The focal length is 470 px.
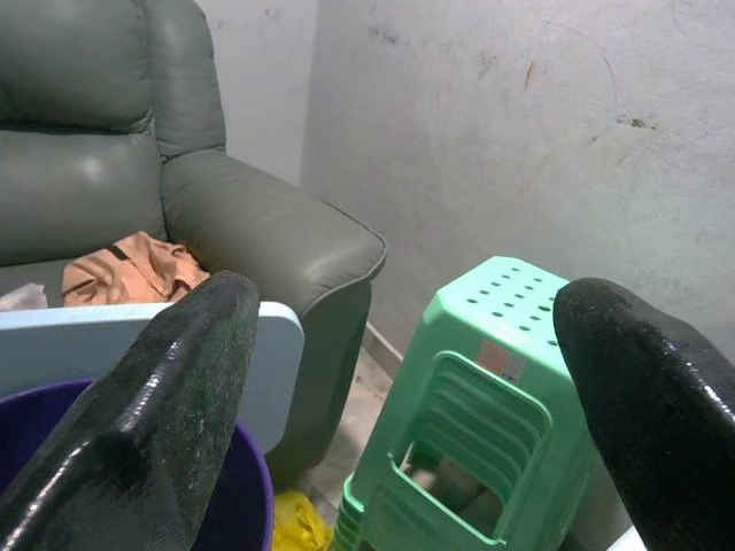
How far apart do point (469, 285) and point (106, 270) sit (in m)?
0.61

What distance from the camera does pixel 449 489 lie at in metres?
0.73

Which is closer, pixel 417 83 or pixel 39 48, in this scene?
pixel 39 48

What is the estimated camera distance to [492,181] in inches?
37.16

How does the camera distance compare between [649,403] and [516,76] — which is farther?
[516,76]

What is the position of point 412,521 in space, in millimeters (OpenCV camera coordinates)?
(73, 417, 763)

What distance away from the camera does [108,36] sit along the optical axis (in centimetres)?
89.4

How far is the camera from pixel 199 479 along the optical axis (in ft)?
0.23

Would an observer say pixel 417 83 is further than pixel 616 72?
Yes

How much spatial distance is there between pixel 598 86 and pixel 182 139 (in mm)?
826

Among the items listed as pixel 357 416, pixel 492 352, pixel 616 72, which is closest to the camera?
pixel 492 352

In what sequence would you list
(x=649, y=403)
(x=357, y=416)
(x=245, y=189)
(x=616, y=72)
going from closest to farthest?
1. (x=649, y=403)
2. (x=616, y=72)
3. (x=245, y=189)
4. (x=357, y=416)

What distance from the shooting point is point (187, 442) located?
0.07 meters

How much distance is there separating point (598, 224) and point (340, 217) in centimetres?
44.6

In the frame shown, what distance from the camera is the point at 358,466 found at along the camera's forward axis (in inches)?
32.77

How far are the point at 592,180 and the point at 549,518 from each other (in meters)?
0.53

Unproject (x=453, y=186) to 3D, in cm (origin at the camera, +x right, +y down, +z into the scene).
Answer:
(18.6, -18.1, 102.6)

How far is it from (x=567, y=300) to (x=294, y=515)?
0.95 m

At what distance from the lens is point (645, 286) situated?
0.74 m

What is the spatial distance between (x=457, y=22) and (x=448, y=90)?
0.13 m

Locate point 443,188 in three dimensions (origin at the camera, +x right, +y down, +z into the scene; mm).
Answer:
(169, -180, 1048)

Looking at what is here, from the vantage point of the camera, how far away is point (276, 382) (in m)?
0.51

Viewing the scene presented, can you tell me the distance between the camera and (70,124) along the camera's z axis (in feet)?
2.95
